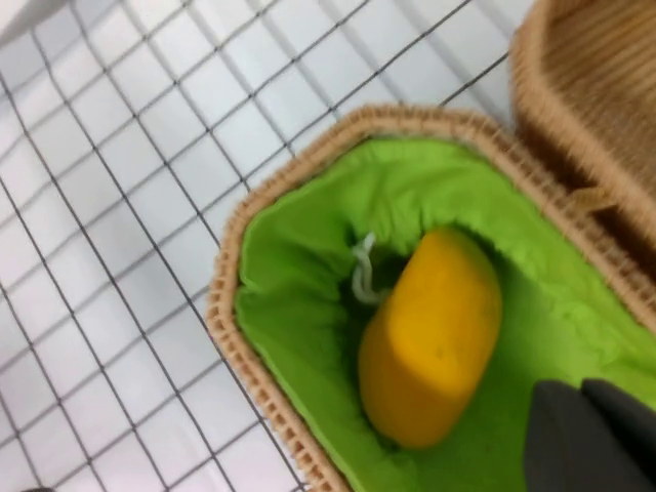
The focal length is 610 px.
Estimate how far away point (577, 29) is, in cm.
36.8
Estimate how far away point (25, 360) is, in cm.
46.8
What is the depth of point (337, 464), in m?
0.266
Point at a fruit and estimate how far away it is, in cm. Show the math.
Pixel: (426, 345)
Edge pixels: (377, 430), (485, 255)
Size in pixels = sqrt((485 - 377)^2 + (430 - 255)^2) = 206 px
True size: about 10.7 cm
Distance from the camera = focal length * true size / size in pixels = 610 * 10.7 / 206 = 31.7 cm
